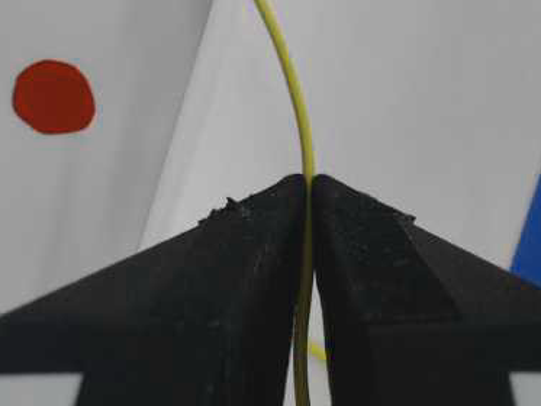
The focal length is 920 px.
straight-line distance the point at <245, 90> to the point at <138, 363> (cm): 14.2
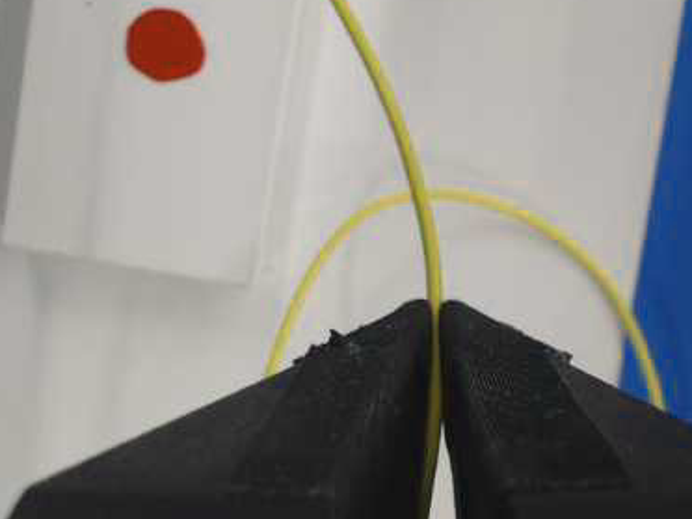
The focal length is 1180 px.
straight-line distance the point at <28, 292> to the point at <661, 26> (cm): 15.8
